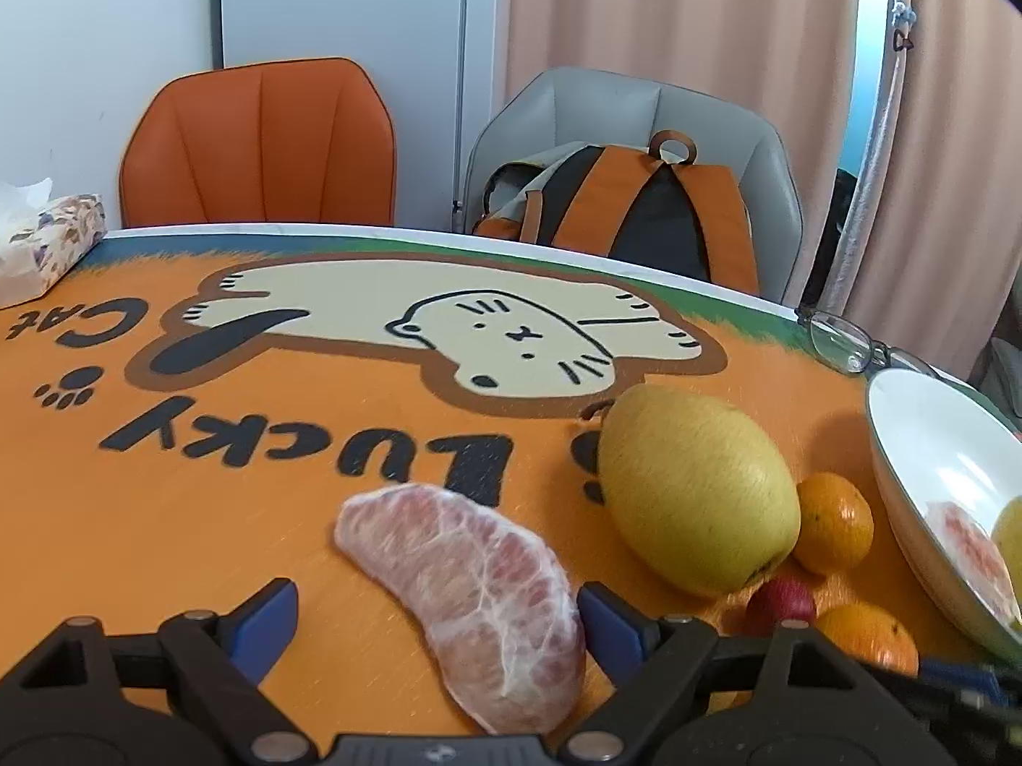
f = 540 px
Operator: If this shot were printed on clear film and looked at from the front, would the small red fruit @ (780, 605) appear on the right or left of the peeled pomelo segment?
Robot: right
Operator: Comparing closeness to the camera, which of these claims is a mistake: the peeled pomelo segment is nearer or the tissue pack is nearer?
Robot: the tissue pack is nearer
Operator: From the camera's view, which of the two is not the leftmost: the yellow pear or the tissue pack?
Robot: the yellow pear
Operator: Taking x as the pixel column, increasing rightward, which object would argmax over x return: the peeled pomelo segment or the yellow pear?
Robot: the yellow pear
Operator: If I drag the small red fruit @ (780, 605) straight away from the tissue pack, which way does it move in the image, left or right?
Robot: right
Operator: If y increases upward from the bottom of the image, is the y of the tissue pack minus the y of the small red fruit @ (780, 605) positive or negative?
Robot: positive
